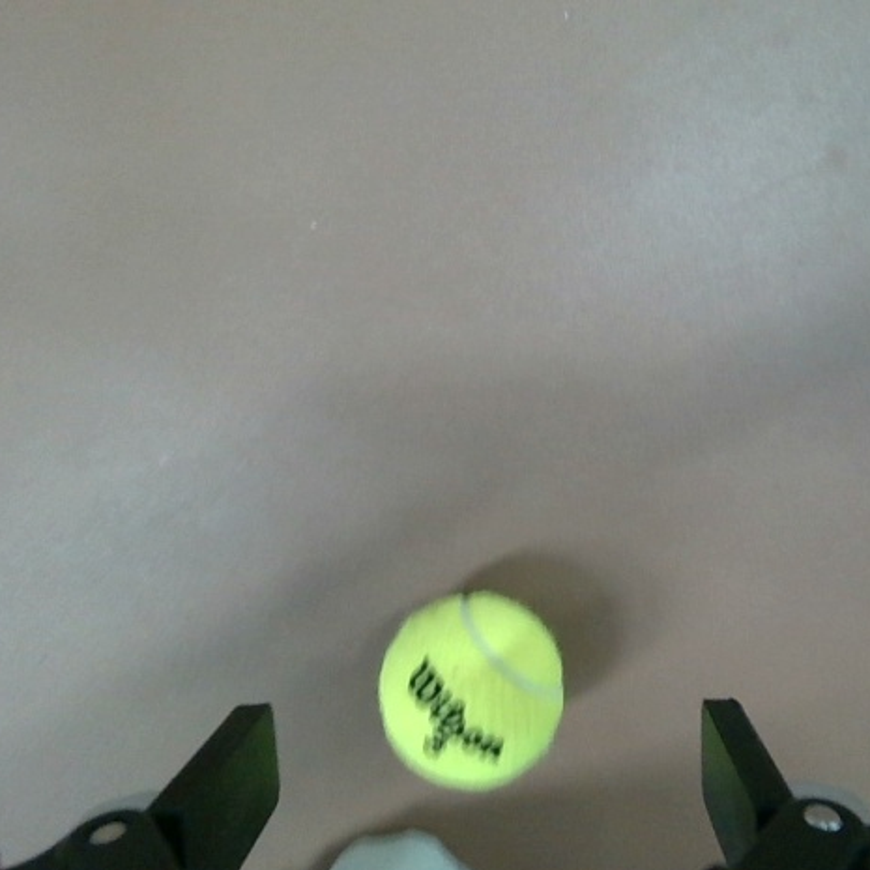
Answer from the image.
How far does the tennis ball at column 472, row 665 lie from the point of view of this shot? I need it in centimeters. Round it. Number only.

25

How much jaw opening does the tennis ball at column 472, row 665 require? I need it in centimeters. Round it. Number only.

7

